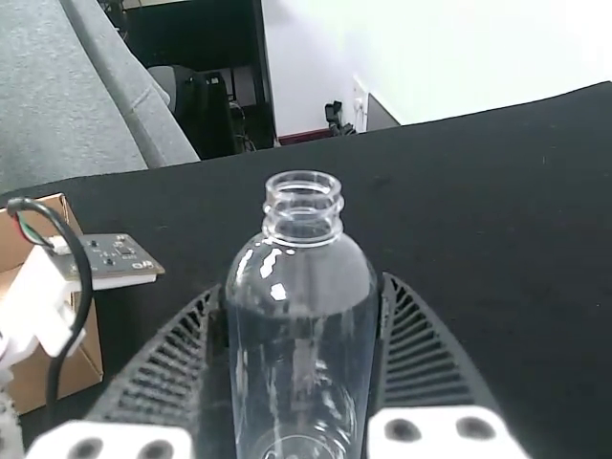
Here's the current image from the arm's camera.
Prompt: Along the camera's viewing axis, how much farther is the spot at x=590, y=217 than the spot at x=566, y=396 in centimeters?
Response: Approximately 9.7 cm

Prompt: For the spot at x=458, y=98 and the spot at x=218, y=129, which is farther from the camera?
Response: The spot at x=218, y=129

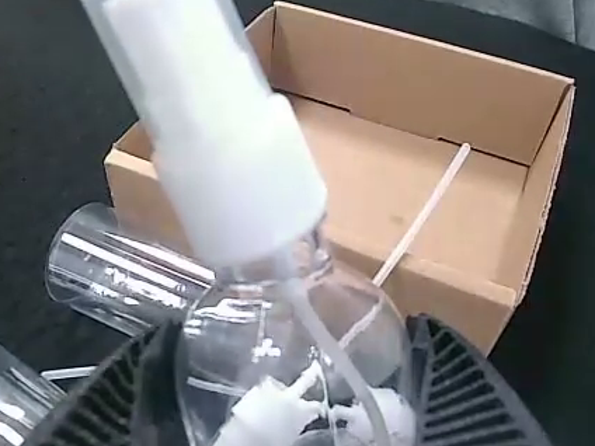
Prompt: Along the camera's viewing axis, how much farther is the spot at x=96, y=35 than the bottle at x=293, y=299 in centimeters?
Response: Approximately 30.1 cm

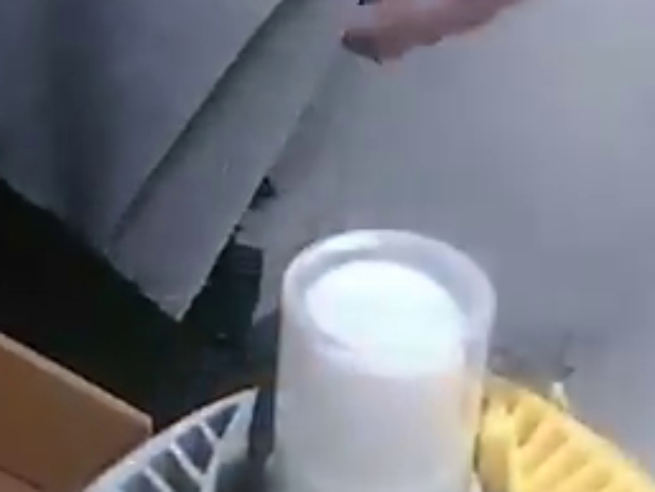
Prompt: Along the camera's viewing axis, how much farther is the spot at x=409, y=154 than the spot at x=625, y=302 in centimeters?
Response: Approximately 51.5 cm

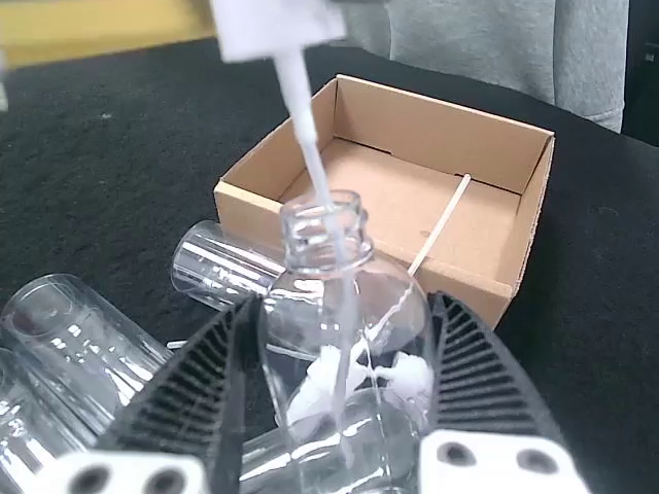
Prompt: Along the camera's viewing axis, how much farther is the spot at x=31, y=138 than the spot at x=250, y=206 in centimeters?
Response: Approximately 12.1 cm

